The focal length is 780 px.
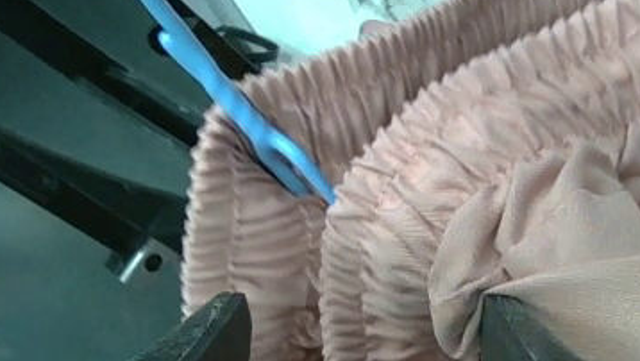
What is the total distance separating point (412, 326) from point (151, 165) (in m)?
0.08

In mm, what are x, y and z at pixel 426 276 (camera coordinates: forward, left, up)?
(155, -22, -19)

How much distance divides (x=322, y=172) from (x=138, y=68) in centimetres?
5.9

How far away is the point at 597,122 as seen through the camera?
0.15 metres

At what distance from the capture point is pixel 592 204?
14.0 cm

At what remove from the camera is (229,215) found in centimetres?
16.5

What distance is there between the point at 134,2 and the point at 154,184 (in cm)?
4.6

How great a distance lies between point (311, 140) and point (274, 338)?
0.153ft

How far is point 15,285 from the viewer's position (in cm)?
74.6

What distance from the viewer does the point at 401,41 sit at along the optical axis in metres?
0.17

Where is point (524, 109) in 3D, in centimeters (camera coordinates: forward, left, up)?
(15.1, -4.1, 1.4)

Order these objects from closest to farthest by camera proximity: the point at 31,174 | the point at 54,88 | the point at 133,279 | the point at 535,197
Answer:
the point at 535,197 → the point at 54,88 → the point at 31,174 → the point at 133,279

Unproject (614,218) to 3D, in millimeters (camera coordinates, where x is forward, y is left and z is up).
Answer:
(140, -55, -7)

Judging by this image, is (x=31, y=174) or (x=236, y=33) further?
(x=236, y=33)

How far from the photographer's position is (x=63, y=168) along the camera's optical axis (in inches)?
8.12

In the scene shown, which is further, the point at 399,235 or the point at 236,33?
the point at 236,33

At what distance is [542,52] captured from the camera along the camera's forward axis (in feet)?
0.50

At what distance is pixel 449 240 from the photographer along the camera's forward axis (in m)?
0.15

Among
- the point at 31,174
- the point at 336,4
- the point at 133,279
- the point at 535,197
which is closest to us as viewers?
the point at 535,197

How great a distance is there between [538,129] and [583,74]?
15mm

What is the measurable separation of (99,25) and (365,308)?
9.8 cm

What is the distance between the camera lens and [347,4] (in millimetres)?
563

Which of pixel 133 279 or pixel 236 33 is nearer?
pixel 133 279
